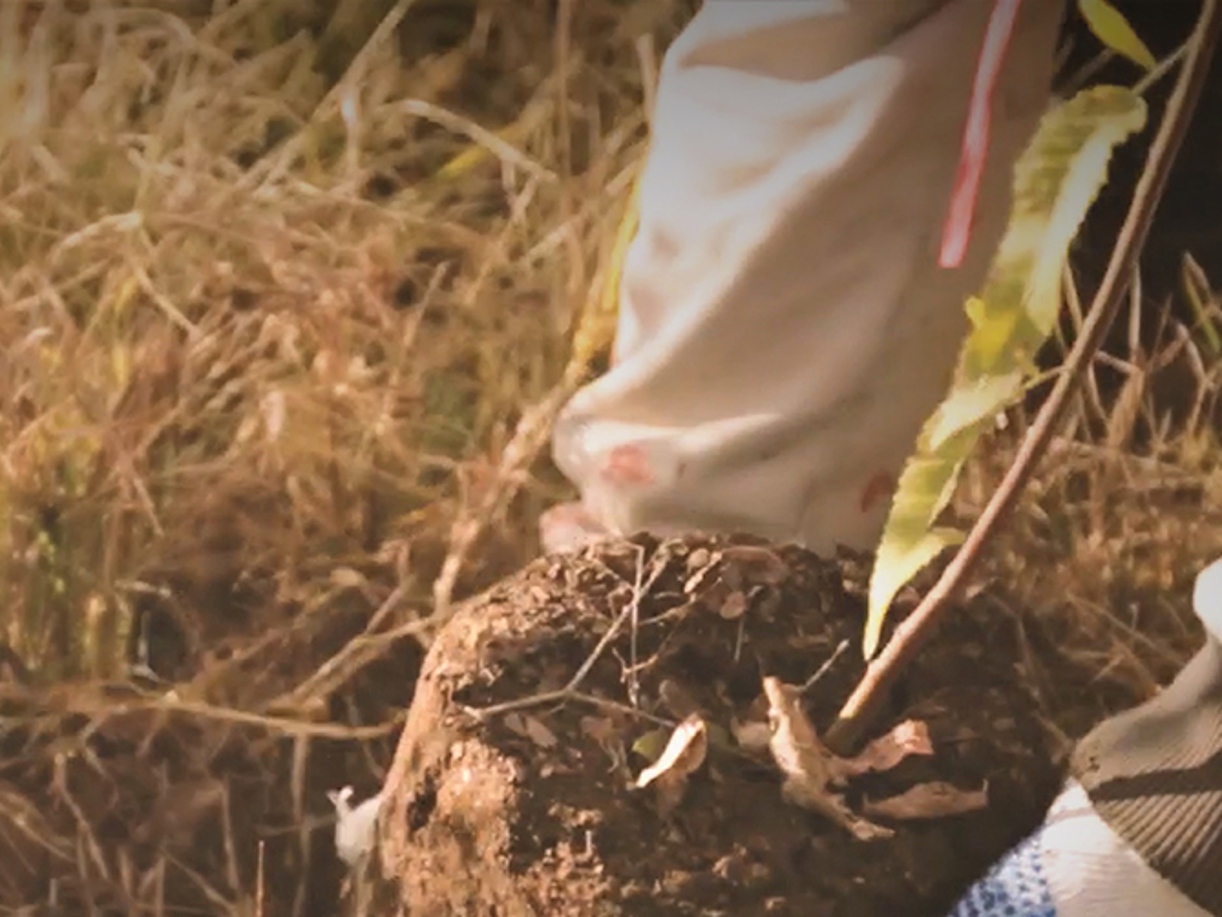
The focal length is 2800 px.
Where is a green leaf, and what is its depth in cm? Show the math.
Pixel: (1001, 322)
Edges: (866, 651), (1107, 86)
Size in the image = sqrt((1107 - 866)^2 + (651 - 86)^2) = 614 px
Physical size: about 16.1 cm
Depth = focal length * physical size / size in the image = 2800 * 16.1 / 614 = 73.4 cm
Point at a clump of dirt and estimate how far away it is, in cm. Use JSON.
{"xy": [696, 872], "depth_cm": 77.6}
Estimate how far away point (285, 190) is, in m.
0.809
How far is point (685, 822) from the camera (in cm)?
78.0
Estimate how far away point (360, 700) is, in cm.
81.5
